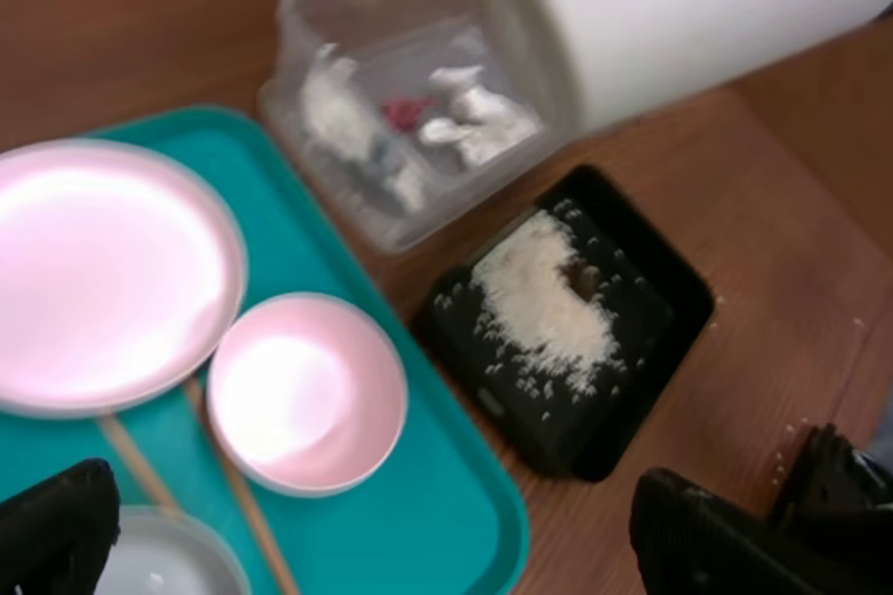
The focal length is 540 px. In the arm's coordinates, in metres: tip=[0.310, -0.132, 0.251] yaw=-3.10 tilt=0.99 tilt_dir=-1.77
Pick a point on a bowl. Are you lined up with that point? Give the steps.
Bowl: at (169, 561)
Spot straight below the gripper: (232, 549)
Offset right in the picture ~ -0.029 m
Offset up in the picture ~ -0.006 m
Picture right, in the arm's axes = (cos(yaw), sin(yaw)) = (cos(-3.10), sin(-3.10)) = (-0.999, -0.042)
Picture up, in the arm's axes = (-sin(yaw), cos(yaw)) = (0.042, -0.999)
Move = offset right * picture right + offset up * picture up = -0.029 * (-0.999, -0.042) + (-0.006) * (0.042, -0.999) = (0.029, 0.007) m
Goal = tip + move = (0.310, -0.132) + (0.029, 0.007) = (0.339, -0.125) m
Length of the move = sqrt(0.029**2 + 0.007**2) = 0.030 m
Lined up (within 0.02 m)? 0.030 >= 0.02, so no
